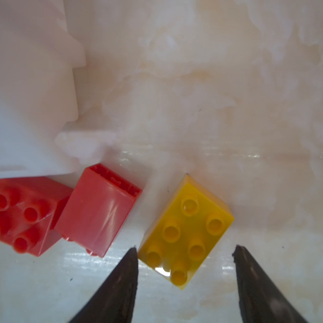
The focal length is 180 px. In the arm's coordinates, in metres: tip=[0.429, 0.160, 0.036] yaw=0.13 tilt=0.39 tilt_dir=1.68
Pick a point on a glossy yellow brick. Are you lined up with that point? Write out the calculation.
Glossy yellow brick: at (187, 229)
Where the gripper would land: (185, 260)
Error right in the image: about 0.001 m
Error up in the image: about 0.015 m
Image right, in the arm's axes = (cos(yaw), sin(yaw)) = (cos(0.13), sin(0.13)) = (0.992, 0.130)
Image up, in the arm's axes = (-sin(yaw), cos(yaw)) = (-0.130, 0.992)
Move = error right * image right + error up * image up = 0.001 * (0.992, 0.130) + 0.015 * (-0.130, 0.992) = (-0.001, 0.015) m
Goal = tip + move = (0.429, 0.160) + (-0.001, 0.015) = (0.428, 0.175) m
Distance to move = sqrt((-0.001)^2 + 0.015^2) = 0.015 m
Lined up (within 0.02 m)? 0.015 < 0.02, so yes
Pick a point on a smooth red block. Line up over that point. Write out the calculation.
Smooth red block: at (96, 212)
Where the gripper would land: (185, 260)
Error right in the image: about -0.048 m
Error up in the image: about 0.022 m
Image right, in the arm's axes = (cos(yaw), sin(yaw)) = (cos(0.13), sin(0.13)) = (0.992, 0.130)
Image up, in the arm's axes = (-sin(yaw), cos(yaw)) = (-0.130, 0.992)
Move = error right * image right + error up * image up = -0.048 * (0.992, 0.130) + 0.022 * (-0.130, 0.992) = (-0.050, 0.016) m
Goal = tip + move = (0.429, 0.160) + (-0.050, 0.016) = (0.379, 0.176) m
Distance to move = sqrt((-0.050)^2 + 0.016^2) = 0.052 m
Lined up before the move (within 0.02 m)? 0.052 >= 0.02, so no
